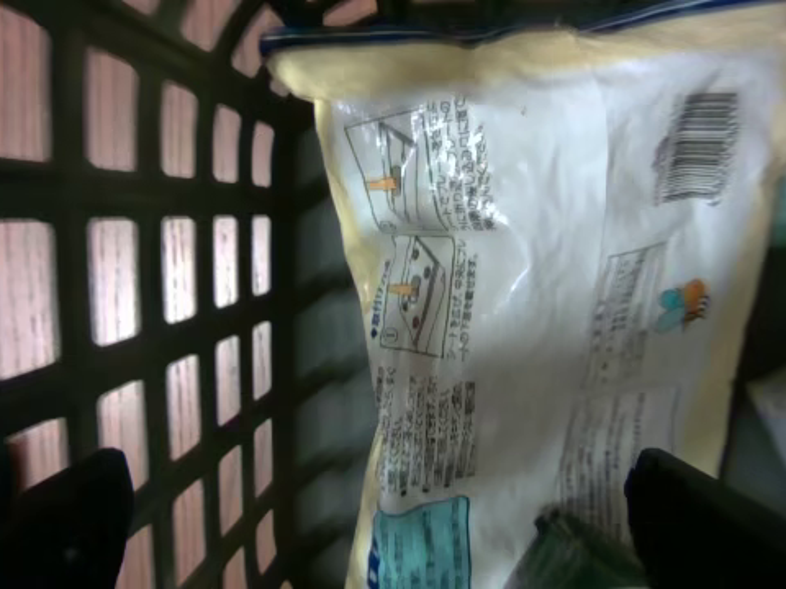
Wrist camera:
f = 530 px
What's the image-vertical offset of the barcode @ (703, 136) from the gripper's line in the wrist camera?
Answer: A correction of 5.2 centimetres up.
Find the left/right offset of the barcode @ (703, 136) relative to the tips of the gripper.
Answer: Roughly 7.7 centimetres to the right.
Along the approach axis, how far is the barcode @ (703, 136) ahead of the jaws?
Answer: It's 5.5 centimetres.
